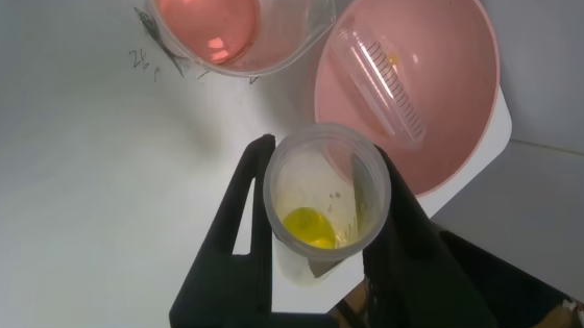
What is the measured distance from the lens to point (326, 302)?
336 mm

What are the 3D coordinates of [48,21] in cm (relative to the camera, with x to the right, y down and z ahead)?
(-14.7, -8.7, 20.0)

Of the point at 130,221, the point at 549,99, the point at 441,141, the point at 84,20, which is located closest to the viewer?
the point at 84,20

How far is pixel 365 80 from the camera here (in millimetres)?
269

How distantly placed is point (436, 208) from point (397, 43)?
7.35 inches

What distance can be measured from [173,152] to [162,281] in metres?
0.106

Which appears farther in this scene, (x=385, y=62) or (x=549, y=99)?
(x=549, y=99)

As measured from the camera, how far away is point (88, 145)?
0.225m

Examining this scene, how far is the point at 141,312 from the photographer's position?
0.268 m

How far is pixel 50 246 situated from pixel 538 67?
428 millimetres

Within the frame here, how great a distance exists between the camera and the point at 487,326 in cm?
6.3

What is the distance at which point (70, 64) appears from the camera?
0.210 meters

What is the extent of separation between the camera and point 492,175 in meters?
0.494

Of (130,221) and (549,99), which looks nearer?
(130,221)

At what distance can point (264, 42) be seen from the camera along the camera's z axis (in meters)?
0.250

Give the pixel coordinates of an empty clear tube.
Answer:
[384, 78]

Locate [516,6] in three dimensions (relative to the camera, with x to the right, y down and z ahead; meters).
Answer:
(0.190, -0.133, 0.288)

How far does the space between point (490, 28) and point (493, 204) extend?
1.318 feet
